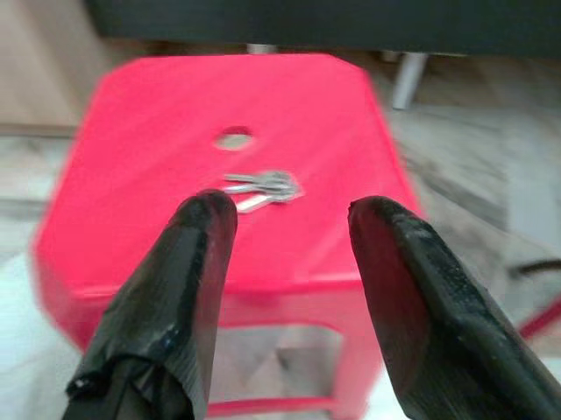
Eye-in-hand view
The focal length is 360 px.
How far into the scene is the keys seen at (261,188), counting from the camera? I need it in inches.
10
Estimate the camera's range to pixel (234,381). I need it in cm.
59
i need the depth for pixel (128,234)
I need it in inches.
9
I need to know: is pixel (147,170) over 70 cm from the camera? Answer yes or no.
no
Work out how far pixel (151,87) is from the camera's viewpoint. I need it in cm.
34
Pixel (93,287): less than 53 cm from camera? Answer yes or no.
yes
